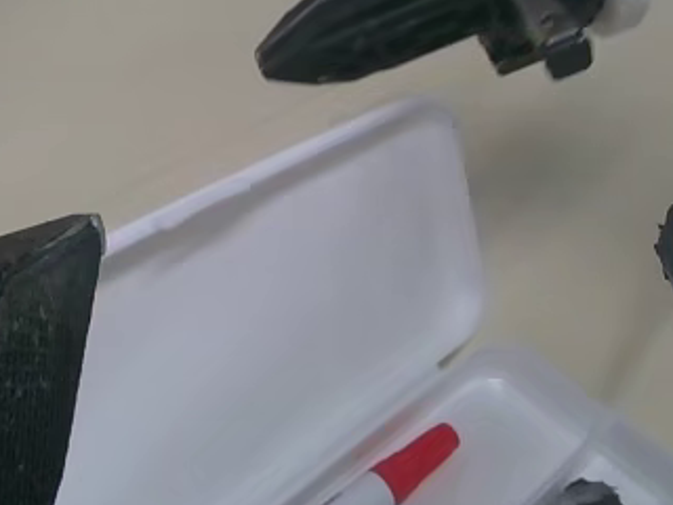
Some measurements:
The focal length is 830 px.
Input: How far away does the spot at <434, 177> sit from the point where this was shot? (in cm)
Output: Looks like 26.7 cm.
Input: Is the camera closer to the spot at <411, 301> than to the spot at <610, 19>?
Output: No
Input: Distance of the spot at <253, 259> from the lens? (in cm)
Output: Maybe 22.8 cm.
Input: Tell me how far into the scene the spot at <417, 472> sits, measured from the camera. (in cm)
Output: Depth: 26.2 cm.
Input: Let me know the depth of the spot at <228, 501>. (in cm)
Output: 24.1 cm.
